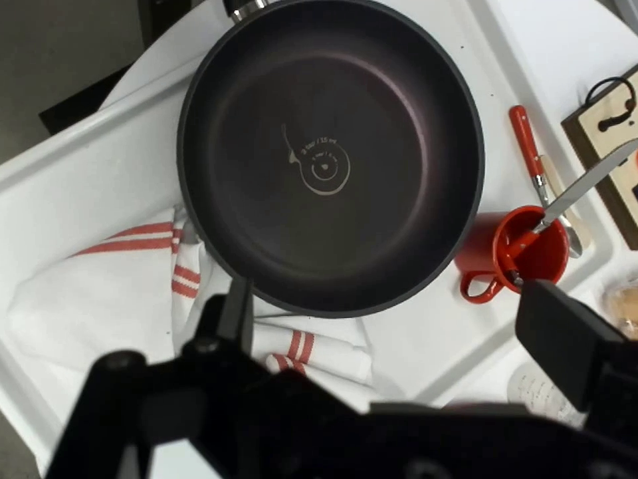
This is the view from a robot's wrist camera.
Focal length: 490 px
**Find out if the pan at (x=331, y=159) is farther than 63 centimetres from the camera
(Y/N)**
N

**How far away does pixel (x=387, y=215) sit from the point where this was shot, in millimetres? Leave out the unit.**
524

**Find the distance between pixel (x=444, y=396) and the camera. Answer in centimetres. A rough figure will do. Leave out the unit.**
55

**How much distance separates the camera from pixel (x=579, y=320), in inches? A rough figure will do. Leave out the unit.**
5

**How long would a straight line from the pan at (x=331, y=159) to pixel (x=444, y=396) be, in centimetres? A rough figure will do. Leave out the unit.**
29

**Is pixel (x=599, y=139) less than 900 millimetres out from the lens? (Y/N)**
Y

